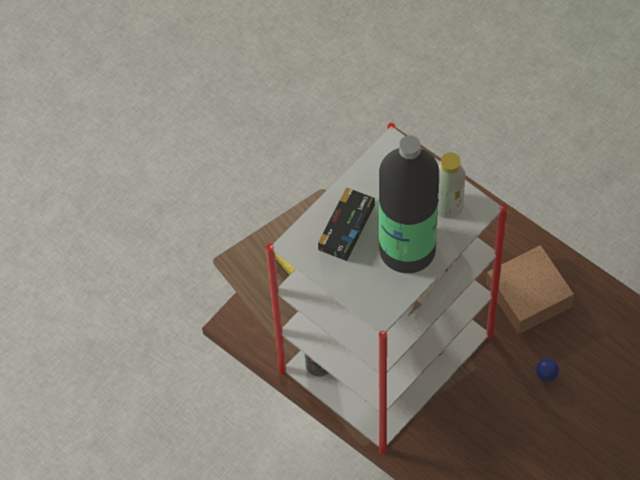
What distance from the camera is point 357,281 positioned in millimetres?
3132

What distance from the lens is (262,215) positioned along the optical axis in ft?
14.495

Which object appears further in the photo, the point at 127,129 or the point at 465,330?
the point at 127,129

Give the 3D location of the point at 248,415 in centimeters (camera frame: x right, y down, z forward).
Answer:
(-14.7, 36.0, 419.5)

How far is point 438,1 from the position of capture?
15.329ft

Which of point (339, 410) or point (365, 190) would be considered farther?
point (339, 410)

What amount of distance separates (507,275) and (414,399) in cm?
27.6

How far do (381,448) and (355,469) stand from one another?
67.7 cm

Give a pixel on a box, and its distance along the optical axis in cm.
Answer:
(346, 224), 314.9 cm

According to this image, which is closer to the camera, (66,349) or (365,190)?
(365,190)

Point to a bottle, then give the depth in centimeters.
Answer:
(451, 186), 309.4 centimeters

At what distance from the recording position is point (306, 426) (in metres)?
4.180

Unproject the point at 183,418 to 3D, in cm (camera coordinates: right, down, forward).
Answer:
(-28.0, 36.6, 419.6)

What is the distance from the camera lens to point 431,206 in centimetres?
298.1

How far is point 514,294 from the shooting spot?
11.704ft

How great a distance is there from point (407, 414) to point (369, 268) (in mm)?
456

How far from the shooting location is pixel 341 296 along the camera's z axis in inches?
122.86

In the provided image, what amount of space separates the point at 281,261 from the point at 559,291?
495 mm

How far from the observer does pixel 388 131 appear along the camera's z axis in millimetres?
3258
